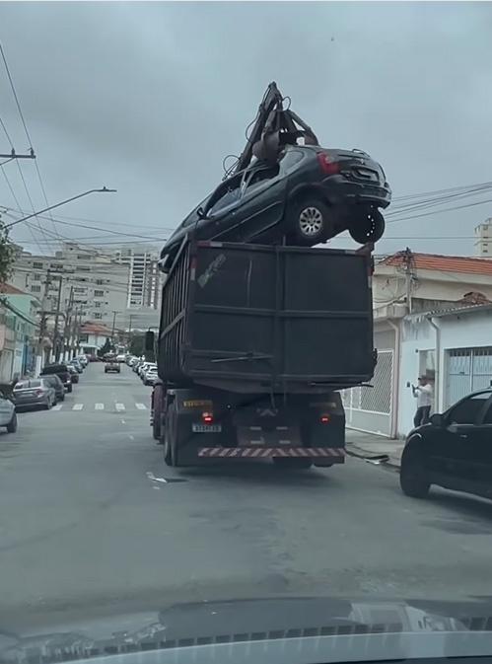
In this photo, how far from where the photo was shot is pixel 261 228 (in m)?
14.1

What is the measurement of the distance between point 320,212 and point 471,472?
4527mm

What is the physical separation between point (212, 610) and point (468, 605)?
4.19 feet

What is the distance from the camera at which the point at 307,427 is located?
1452cm

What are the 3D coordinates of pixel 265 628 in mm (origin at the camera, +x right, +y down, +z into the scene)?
(81, 1224, 3674)

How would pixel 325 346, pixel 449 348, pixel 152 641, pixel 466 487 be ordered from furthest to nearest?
pixel 449 348
pixel 325 346
pixel 466 487
pixel 152 641

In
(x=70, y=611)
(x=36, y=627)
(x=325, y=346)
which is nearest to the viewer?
(x=36, y=627)

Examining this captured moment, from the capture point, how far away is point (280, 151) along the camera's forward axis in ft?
50.2

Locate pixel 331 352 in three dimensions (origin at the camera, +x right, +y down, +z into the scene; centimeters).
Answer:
(133, 32, 1384)

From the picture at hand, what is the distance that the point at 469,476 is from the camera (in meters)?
11.6

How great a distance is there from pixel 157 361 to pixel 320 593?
14.7 meters

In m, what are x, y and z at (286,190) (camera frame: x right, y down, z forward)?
(0.61, -2.14, 13.55)

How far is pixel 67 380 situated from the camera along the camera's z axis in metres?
54.6

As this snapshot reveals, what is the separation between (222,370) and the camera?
13570 millimetres

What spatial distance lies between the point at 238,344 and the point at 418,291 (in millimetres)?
20469

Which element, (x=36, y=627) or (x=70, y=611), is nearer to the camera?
(x=36, y=627)

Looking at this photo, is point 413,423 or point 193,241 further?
point 413,423

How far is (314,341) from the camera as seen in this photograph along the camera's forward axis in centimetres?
1377

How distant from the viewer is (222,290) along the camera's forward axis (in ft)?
44.5

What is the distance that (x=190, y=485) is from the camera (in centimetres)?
1374

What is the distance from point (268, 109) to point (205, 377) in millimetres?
5643

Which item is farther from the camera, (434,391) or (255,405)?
(434,391)

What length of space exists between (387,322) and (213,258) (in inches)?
516
